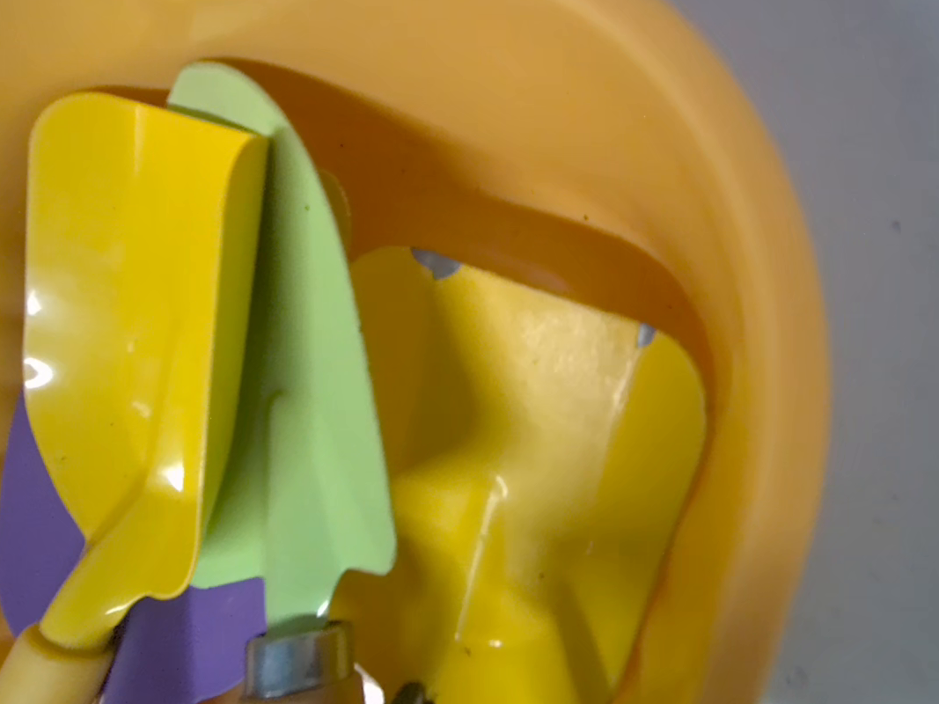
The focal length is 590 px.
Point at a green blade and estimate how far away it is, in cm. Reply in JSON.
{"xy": [311, 400], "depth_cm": 10.4}
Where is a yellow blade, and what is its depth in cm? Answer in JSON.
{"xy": [129, 309], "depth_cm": 10.9}
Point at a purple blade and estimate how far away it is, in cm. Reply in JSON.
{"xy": [165, 665], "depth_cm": 11.9}
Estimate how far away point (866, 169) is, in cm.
11.2
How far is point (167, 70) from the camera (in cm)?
11.2
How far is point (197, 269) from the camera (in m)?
0.100
